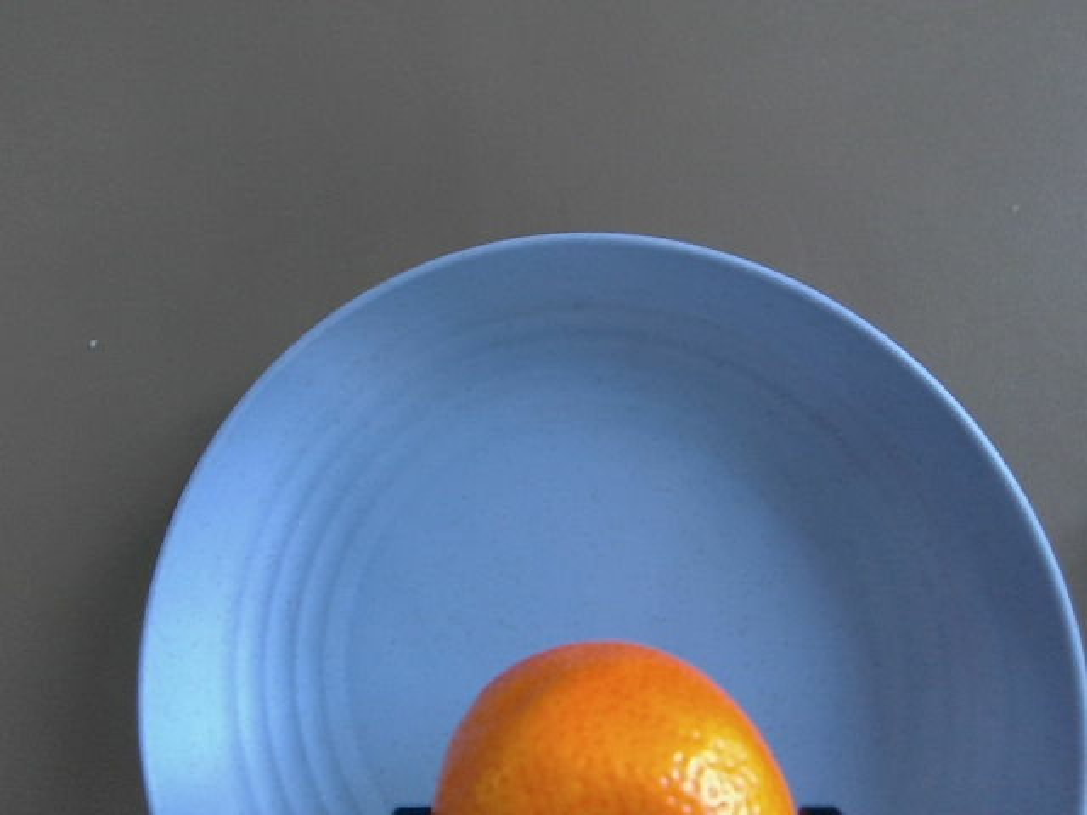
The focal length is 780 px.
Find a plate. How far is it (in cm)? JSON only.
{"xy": [552, 440], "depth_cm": 21.4}
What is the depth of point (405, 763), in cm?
21.2
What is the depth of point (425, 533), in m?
0.218
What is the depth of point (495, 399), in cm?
21.5
